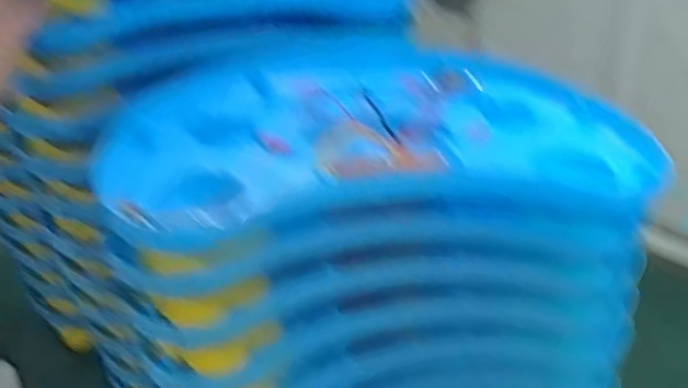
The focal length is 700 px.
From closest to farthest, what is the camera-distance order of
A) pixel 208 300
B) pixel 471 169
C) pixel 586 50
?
pixel 208 300 < pixel 471 169 < pixel 586 50

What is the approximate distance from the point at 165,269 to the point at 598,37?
722 millimetres

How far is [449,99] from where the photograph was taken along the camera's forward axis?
513 mm

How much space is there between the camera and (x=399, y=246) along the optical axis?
44.3cm

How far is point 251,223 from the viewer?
39.6 centimetres

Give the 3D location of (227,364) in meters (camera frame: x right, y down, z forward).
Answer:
(-0.070, 0.104, 0.436)

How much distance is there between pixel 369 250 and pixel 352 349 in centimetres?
7.4

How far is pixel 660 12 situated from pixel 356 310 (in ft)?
2.06

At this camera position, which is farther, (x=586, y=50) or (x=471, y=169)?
(x=586, y=50)

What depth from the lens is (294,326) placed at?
1.460ft

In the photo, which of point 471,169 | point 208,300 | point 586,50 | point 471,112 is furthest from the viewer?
point 586,50

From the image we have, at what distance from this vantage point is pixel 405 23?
59.2cm

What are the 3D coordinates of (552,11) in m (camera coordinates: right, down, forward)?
(0.287, -0.250, 0.940)

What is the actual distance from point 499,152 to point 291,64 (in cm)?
18.6

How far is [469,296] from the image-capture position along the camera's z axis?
470mm

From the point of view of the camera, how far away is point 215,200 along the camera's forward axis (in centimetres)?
40.0

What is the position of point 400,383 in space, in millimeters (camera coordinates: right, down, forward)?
(40, 132, 490)

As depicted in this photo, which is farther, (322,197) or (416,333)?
(416,333)

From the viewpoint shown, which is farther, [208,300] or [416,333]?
[416,333]

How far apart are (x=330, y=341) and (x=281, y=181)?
0.12 metres

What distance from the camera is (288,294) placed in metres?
0.43

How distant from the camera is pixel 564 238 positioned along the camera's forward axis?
44.6 cm

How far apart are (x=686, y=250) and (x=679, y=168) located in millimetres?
106
